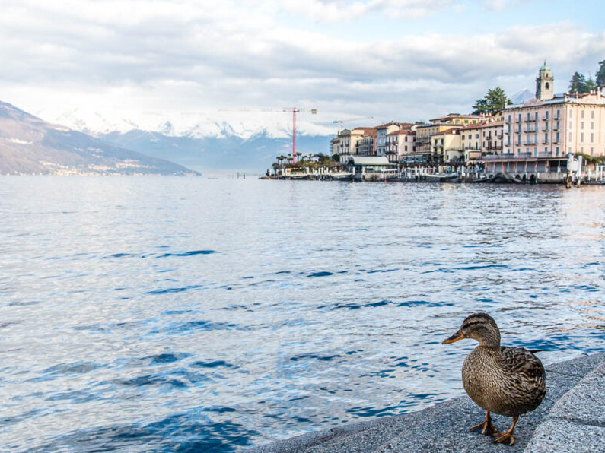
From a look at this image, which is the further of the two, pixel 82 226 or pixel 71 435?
pixel 82 226

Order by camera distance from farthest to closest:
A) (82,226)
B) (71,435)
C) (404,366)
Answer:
(82,226) → (404,366) → (71,435)

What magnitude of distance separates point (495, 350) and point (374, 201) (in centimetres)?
6360

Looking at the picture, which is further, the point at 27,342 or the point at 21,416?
the point at 27,342

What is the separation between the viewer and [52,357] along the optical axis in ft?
34.7

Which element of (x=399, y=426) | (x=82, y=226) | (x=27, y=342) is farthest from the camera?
(x=82, y=226)

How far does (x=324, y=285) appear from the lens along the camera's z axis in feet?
55.7

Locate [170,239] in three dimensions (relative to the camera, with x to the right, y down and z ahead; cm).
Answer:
(-620, 63, 3021)

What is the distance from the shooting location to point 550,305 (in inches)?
536

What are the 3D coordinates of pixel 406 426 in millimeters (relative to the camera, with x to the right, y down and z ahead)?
(998, 1920, 6061)

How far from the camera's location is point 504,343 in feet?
34.3

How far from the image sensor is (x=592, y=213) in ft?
142

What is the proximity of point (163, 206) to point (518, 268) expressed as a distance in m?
46.9

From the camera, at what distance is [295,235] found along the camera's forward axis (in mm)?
31472

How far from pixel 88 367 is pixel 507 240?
21.4m

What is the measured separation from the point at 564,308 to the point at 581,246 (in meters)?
12.6

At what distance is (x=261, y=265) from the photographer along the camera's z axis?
831 inches

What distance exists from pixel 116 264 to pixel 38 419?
45.9 ft

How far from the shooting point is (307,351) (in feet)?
34.7

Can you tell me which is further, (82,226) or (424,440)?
(82,226)

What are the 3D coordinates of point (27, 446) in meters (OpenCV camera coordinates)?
(-3.06, 2.46, 7.17)

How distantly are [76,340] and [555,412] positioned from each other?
9.25 metres

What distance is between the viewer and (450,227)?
114 ft
